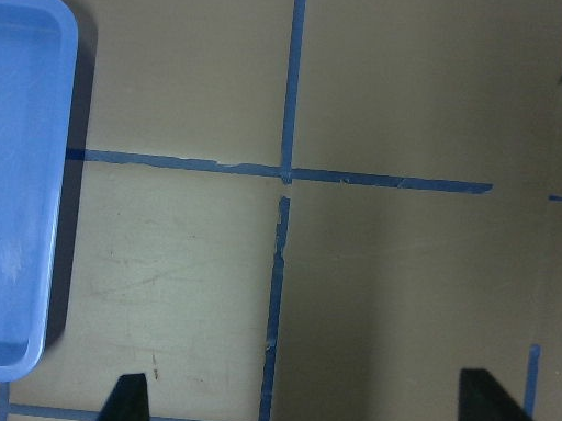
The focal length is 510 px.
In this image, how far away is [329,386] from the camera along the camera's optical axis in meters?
0.472

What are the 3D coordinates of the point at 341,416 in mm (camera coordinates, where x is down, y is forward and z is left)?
(189, 474, -56)

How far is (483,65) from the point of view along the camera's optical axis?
0.455 metres

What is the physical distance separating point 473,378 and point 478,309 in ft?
1.173

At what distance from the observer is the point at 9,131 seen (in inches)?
17.37

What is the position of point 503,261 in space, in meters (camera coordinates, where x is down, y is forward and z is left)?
(0.046, 0.469, -0.201)

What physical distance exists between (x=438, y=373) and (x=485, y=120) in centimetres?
23.4

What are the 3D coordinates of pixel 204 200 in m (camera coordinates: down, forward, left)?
(-0.009, 0.455, 0.069)

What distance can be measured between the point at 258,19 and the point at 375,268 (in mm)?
246

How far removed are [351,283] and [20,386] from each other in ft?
1.045

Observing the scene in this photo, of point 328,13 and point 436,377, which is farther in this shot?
point 436,377

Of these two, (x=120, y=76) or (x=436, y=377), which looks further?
(x=436, y=377)

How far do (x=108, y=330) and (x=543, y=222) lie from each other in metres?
0.407

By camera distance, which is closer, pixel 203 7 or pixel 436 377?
pixel 203 7

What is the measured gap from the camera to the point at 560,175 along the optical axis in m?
0.465

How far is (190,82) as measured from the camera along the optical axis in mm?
447

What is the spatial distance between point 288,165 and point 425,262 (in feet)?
0.500

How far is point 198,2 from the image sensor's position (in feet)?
1.449

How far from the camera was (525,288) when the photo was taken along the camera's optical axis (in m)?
0.472

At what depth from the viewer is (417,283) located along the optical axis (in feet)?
1.533

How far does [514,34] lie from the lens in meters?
0.454
